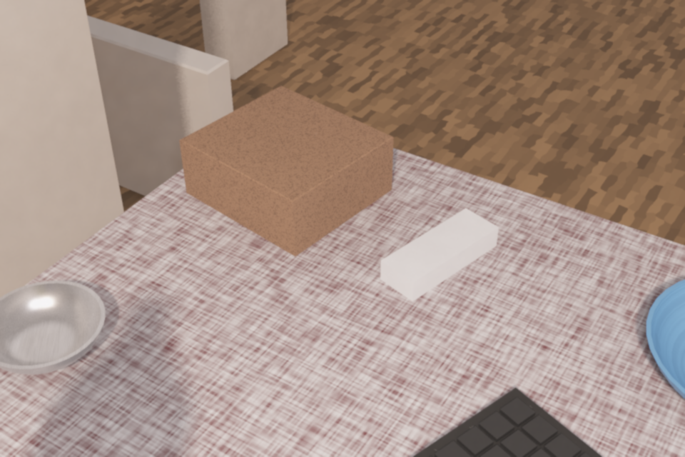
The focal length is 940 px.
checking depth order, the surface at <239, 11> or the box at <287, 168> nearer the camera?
box at <287, 168>
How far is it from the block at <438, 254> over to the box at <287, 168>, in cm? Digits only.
13.9
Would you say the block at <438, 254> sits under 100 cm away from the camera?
yes
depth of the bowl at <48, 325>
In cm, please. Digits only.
68.4
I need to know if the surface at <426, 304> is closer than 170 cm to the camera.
yes
